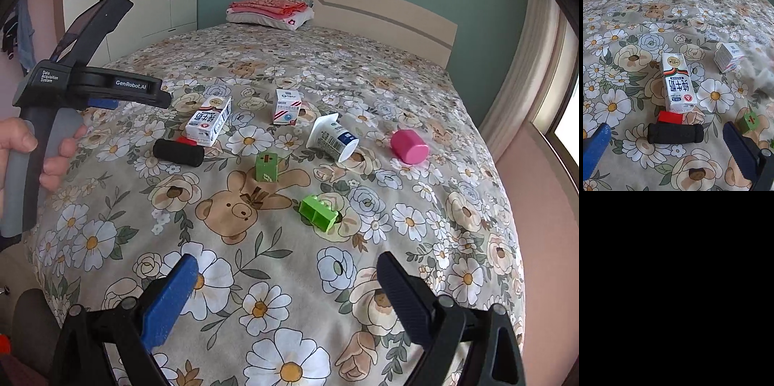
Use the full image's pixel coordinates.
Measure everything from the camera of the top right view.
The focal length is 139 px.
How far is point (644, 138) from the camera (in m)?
0.212
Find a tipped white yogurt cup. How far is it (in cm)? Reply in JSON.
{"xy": [769, 82], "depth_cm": 24.4}
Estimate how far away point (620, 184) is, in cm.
16.1
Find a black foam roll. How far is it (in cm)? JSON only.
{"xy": [675, 133], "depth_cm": 19.9}
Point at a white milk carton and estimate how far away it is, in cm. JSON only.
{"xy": [678, 83], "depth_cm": 24.4}
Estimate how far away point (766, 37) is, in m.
0.433
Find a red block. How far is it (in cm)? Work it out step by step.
Location: (670, 117)
Edge pixels: (658, 115), (682, 119)
Span in the image = √((682 − 658)² + (119 − 115)²) = 24 px
Actual span ≈ 4.1 cm
Depth = focal length × actual span ÷ span in the image = 139 × 4.1 ÷ 24 = 23.7 cm
